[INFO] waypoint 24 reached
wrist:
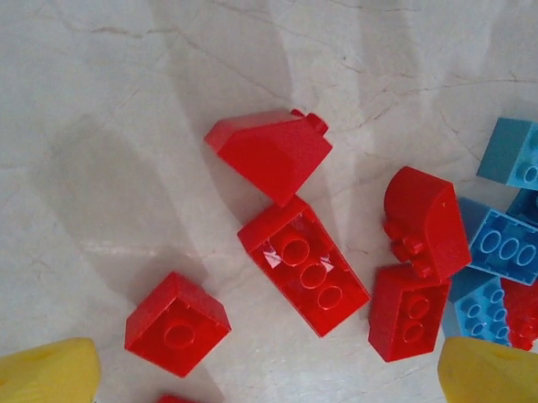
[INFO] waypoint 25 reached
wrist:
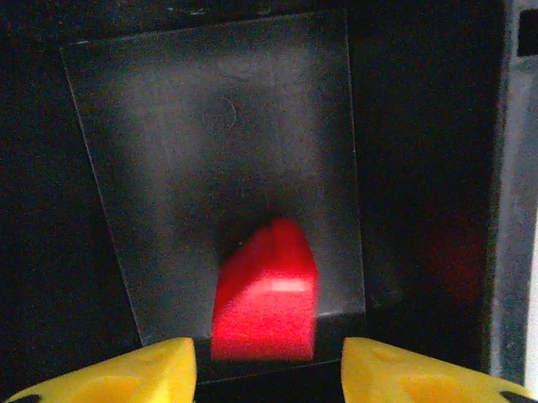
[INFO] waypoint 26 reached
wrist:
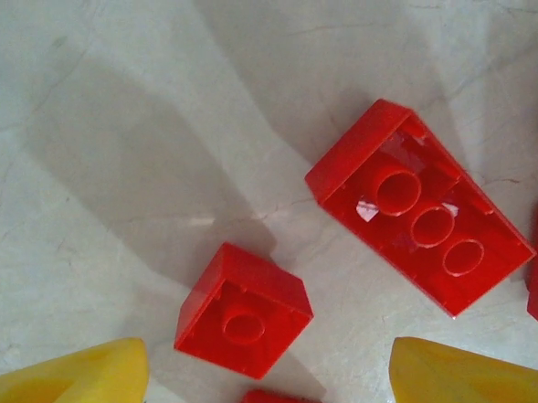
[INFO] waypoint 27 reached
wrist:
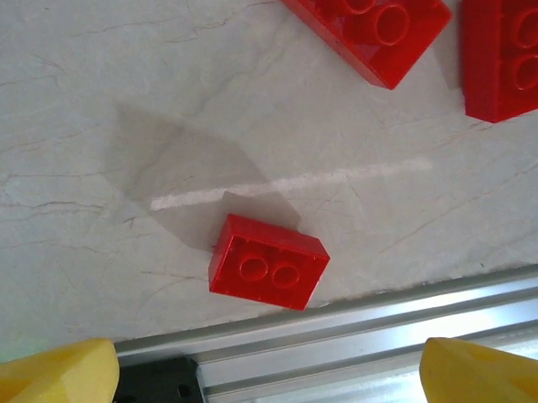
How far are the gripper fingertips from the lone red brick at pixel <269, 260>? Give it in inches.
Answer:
2.8
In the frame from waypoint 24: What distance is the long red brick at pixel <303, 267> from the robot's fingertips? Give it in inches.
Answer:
2.6
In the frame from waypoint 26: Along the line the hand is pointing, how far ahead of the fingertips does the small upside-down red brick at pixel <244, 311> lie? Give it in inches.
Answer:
0.6
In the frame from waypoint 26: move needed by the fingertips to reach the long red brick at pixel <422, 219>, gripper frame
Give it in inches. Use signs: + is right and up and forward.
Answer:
(1.7, 1.1, 0.9)
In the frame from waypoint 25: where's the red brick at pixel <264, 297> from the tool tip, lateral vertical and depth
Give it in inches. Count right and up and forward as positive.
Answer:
(0.0, 0.2, 0.7)
